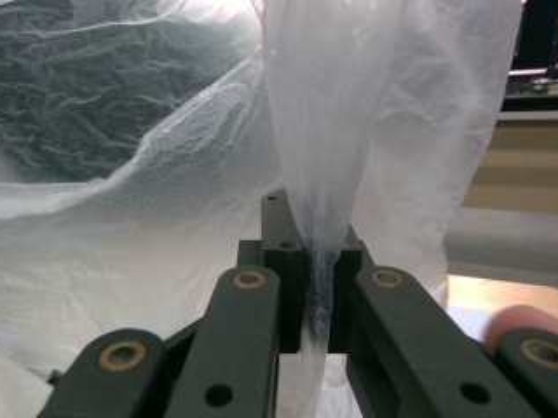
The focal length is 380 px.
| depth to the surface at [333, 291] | 82 mm. |
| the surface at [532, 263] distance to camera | 1701 mm. |
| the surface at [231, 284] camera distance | 70 mm. |
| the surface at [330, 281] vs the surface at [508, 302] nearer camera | The surface at [330, 281]. |
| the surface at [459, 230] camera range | 2062 mm. |
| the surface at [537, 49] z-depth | 1512 mm. |
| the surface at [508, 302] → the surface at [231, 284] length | 494 mm. |
